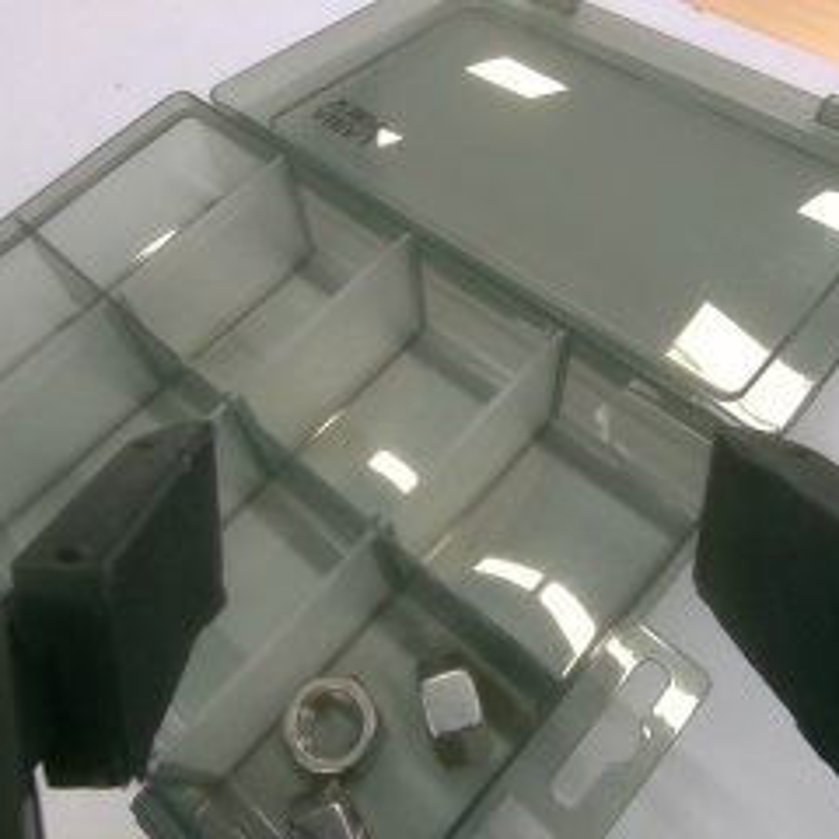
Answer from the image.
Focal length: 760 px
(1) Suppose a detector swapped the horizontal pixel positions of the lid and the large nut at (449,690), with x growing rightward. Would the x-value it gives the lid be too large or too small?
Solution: too small
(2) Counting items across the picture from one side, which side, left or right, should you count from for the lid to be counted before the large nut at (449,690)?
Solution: right
